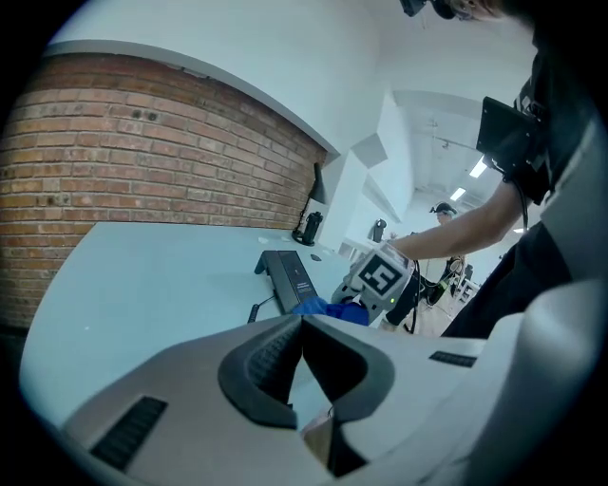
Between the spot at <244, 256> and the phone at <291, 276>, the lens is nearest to the phone at <291, 276>.
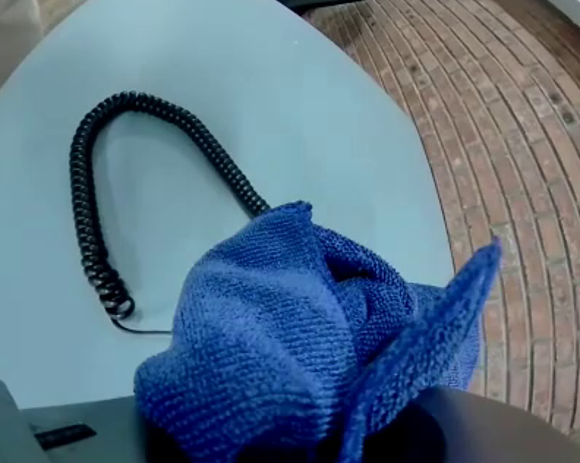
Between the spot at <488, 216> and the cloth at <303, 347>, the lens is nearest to the cloth at <303, 347>.
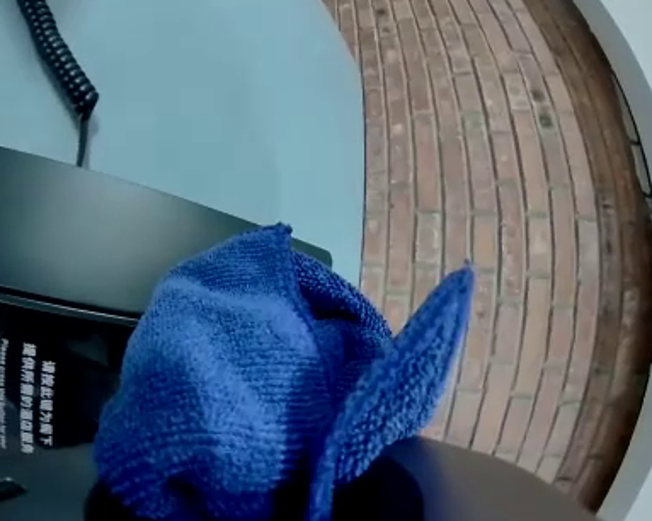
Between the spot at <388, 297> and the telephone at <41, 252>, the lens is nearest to the telephone at <41, 252>.
